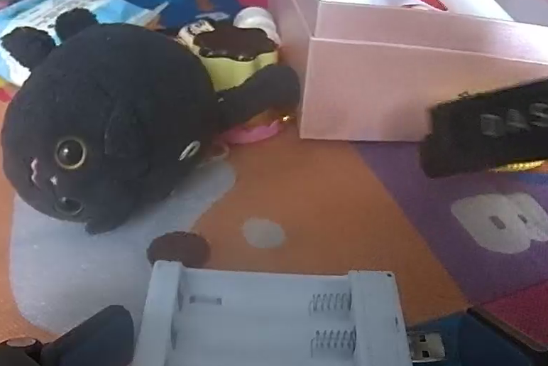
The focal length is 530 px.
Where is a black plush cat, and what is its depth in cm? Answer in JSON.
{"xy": [108, 119], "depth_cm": 15.6}
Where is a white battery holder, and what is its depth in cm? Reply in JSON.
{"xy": [275, 354], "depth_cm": 13.3}
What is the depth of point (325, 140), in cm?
24.9
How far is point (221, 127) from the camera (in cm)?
21.2
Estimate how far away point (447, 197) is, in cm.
22.5
